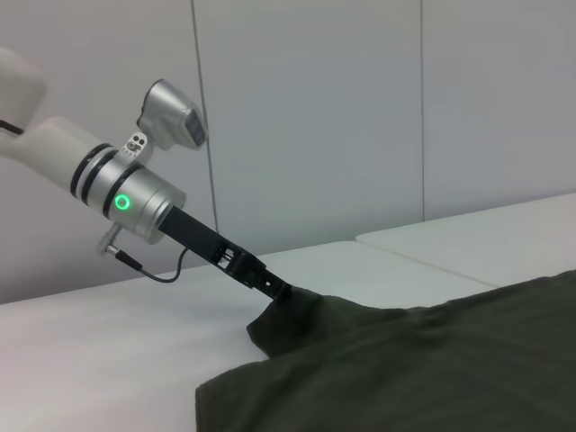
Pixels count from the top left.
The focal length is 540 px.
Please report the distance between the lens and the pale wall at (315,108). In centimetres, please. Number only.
89.4
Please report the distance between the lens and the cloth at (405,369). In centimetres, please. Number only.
43.5
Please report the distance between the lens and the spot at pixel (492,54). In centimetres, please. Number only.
101.4
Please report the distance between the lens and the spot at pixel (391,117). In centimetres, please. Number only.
95.8
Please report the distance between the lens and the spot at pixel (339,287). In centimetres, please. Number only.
66.6
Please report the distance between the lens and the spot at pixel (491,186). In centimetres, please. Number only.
108.0
